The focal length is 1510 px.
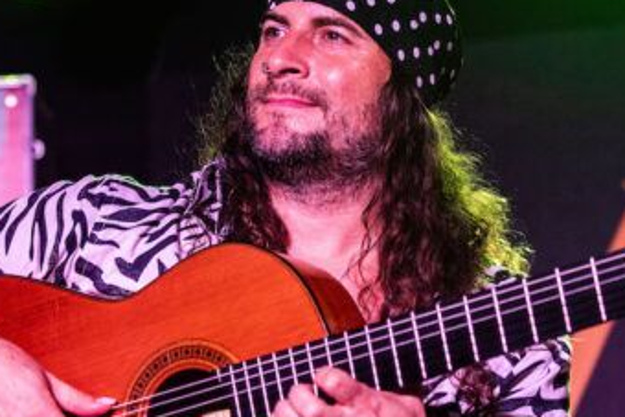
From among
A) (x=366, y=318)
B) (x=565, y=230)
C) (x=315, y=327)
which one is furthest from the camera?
(x=565, y=230)

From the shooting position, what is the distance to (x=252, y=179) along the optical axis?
2.85 meters

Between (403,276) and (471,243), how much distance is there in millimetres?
219

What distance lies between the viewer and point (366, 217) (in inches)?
112

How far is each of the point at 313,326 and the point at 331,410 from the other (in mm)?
271

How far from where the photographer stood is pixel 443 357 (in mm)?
2166

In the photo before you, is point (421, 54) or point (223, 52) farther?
point (223, 52)

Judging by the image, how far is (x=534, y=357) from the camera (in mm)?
2632

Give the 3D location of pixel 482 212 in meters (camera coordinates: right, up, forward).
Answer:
(0.34, -0.01, 3.04)

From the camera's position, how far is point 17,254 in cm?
278

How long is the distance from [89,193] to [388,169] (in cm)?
57

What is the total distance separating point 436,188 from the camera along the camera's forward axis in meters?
2.89

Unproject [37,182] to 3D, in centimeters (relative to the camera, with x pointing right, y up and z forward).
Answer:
(-90, 8, 492)

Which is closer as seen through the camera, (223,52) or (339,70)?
(339,70)

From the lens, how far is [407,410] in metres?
2.07

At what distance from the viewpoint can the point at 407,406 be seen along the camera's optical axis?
207cm

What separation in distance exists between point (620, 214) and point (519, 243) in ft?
1.01

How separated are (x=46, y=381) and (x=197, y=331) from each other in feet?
0.80

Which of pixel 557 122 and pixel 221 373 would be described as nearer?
pixel 221 373

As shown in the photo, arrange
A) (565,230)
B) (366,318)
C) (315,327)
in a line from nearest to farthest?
(315,327) → (366,318) → (565,230)

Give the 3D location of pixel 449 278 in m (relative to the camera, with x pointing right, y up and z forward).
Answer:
(0.25, -0.13, 2.79)

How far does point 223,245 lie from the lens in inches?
94.4

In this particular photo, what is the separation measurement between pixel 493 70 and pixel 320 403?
9.01ft
